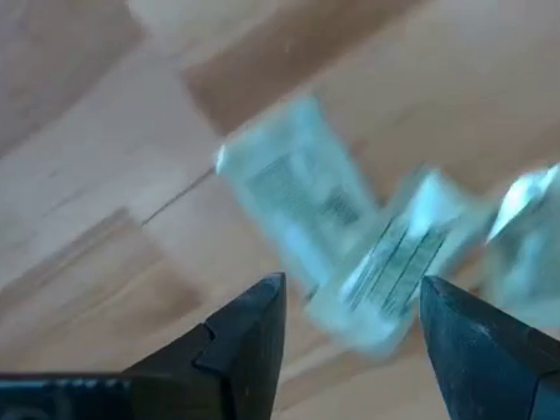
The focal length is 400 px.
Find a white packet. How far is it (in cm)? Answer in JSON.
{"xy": [285, 165], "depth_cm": 12.4}
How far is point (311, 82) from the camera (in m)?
0.115
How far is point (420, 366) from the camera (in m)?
0.153
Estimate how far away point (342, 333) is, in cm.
14.8
